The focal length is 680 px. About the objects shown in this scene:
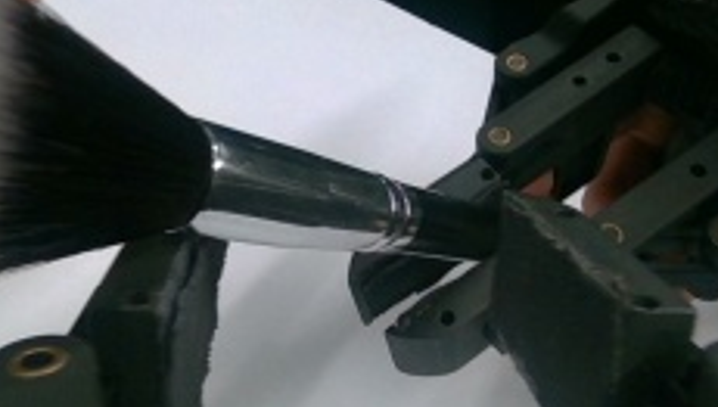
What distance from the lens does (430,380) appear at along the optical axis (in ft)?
0.803

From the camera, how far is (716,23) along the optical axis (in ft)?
0.508

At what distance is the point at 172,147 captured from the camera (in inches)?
2.60

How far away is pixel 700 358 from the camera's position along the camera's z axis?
0.071 m

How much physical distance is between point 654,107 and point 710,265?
6.0 centimetres

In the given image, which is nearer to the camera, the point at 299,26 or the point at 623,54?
the point at 623,54

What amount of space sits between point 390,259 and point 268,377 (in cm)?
9.0

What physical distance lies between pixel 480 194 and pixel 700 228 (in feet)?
0.145

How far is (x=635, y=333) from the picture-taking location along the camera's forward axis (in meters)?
0.073

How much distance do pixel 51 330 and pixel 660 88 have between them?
0.610ft

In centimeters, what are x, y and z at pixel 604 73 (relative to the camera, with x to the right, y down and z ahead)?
(5.7, -3.1, 16.4)

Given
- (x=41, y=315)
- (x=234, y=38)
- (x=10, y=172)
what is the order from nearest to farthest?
(x=10, y=172) → (x=41, y=315) → (x=234, y=38)

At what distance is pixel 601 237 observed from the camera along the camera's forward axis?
8.9 cm

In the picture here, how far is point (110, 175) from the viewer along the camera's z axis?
61mm

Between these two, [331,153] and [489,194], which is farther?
[331,153]

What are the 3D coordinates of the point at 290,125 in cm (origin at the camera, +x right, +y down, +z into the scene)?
(-3.5, -3.9, 33.5)

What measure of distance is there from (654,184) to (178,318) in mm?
108

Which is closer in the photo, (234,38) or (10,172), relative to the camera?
(10,172)

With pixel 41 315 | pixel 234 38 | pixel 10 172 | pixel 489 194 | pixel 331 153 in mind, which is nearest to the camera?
pixel 10 172

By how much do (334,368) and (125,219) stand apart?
0.583 feet

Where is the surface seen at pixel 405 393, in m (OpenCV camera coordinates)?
(0.015, 0.066, 0.237)

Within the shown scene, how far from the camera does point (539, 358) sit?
90 millimetres

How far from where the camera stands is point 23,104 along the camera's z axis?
53mm
